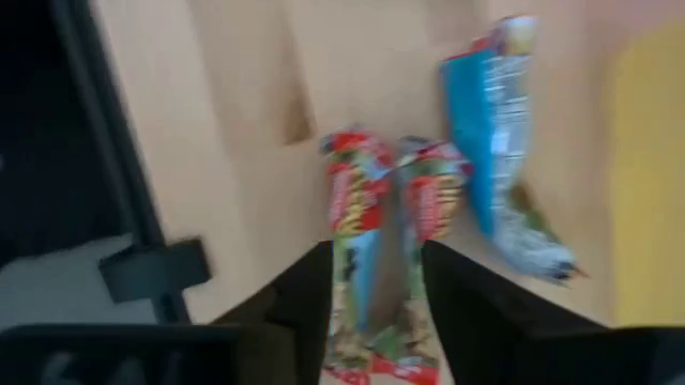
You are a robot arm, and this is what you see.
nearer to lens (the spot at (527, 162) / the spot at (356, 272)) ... spot at (356, 272)
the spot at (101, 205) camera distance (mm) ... 166
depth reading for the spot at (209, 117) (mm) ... 159
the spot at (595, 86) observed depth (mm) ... 157
